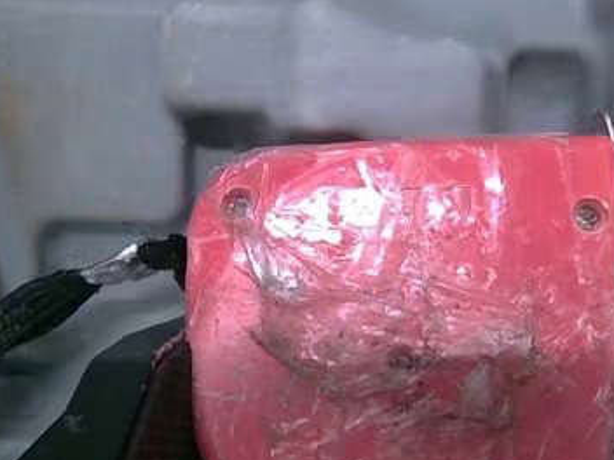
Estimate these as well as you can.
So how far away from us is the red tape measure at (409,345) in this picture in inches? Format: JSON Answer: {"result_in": 3.1}
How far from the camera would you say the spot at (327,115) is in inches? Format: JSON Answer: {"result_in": 4.0}
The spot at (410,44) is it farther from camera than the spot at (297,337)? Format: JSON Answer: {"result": true}
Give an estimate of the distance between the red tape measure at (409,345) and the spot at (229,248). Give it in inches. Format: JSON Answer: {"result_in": 1.0}
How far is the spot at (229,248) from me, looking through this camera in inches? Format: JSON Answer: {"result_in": 3.4}
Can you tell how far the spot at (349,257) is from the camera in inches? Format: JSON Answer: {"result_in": 3.3}
